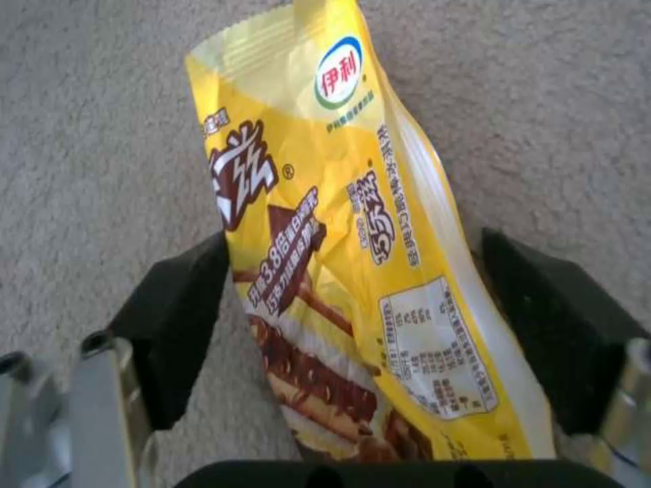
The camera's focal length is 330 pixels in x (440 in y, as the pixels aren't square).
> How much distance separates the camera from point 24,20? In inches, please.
About 7.4 in.
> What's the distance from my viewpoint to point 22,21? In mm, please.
189 mm or so.
